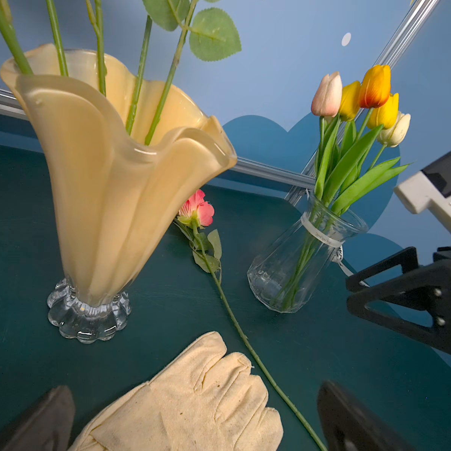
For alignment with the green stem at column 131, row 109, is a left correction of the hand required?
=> yes
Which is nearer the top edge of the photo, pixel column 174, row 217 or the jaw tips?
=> pixel column 174, row 217
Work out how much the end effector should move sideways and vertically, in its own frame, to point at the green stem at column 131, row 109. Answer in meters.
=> left: 0.055 m, up: 0.084 m
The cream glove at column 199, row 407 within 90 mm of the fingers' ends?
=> no
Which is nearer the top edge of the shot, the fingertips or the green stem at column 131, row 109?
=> the green stem at column 131, row 109
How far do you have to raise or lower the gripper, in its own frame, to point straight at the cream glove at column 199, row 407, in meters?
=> down: 0.169 m
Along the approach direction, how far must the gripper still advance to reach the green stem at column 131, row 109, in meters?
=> about 0.176 m
